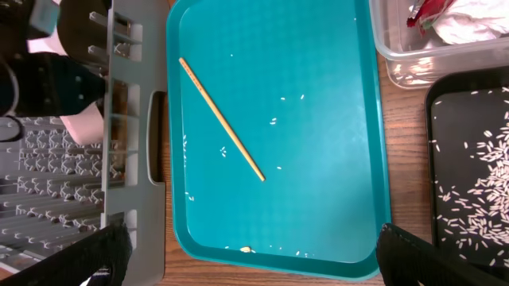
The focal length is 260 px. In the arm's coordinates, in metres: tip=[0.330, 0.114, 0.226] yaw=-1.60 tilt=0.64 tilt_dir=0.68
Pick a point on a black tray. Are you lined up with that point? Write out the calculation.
Black tray: at (469, 114)
Spot straight below the gripper: (340, 179)
Gap right in the image ≈ 0.122 m
Gap up in the image ≈ 0.069 m
Image right, in the arm's axes = (cos(yaw), sin(yaw)) = (cos(-1.60), sin(-1.60)) = (-0.029, -1.000)
Image up, in the arm's axes = (-sin(yaw), cos(yaw)) = (1.000, -0.029)
Move = gap right · image right + gap up · image up = 0.122 · (-0.029, -1.000) + 0.069 · (1.000, -0.029) = (0.065, -0.124) m
Goal = tip + move = (0.330, 0.114) + (0.065, -0.124) = (0.395, -0.010) m
Length of the move = √(0.065² + (-0.124)²) = 0.140 m
Lined up (within 0.02 m)? 0.140 ≥ 0.02, so no
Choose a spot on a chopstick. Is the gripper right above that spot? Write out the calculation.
Chopstick: at (205, 95)
Spot straight below the gripper: (340, 179)
Gap right in the image ≈ -0.196 m
Gap up in the image ≈ 0.118 m
Image right, in the arm's axes = (cos(yaw), sin(yaw)) = (cos(-1.60), sin(-1.60)) = (-0.029, -1.000)
Image up, in the arm's axes = (-sin(yaw), cos(yaw)) = (1.000, -0.029)
Move = gap right · image right + gap up · image up = -0.196 · (-0.029, -1.000) + 0.118 · (1.000, -0.029) = (0.124, 0.193) m
Goal = tip + move = (0.330, 0.114) + (0.124, 0.193) = (0.454, 0.307) m
Length of the move = √(0.124² + 0.193²) = 0.229 m
Lined up (within 0.02 m)? 0.229 ≥ 0.02, so no
